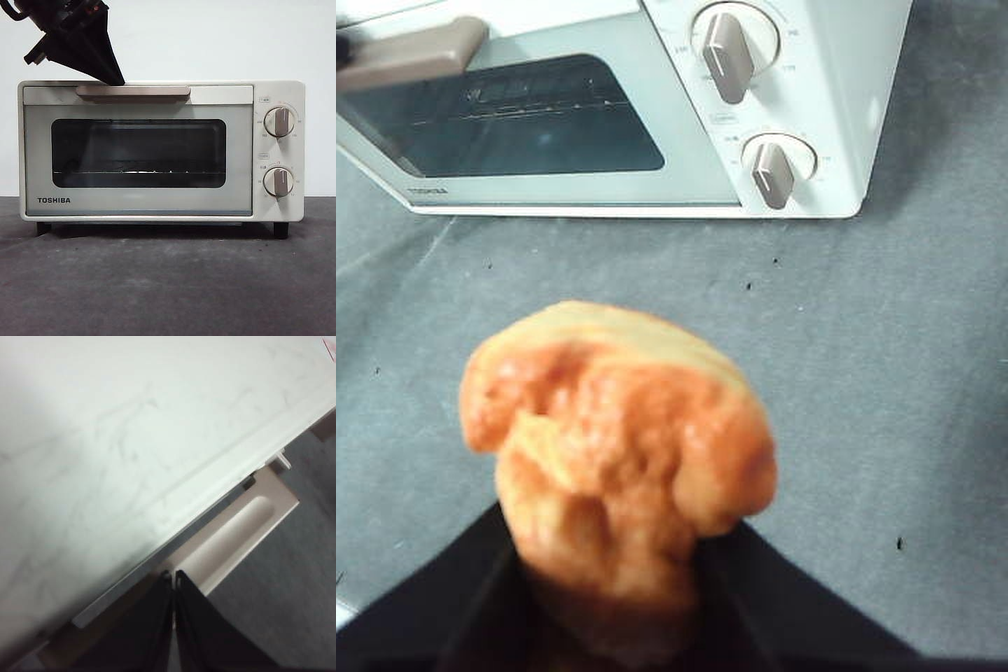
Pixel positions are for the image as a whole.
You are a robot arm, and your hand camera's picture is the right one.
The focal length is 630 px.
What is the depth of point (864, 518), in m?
0.299
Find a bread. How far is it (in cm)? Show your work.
Location: (614, 453)
Edges: (508, 529), (764, 411)
Size in the image = sqrt((764 - 508)^2 + (529 - 411)^2) = 282 px
Actual size: about 4.0 cm
Depth = focal length * actual size / size in the image = 630 * 4.0 / 282 = 8.9 cm
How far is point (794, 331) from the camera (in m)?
0.357
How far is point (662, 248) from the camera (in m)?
0.429
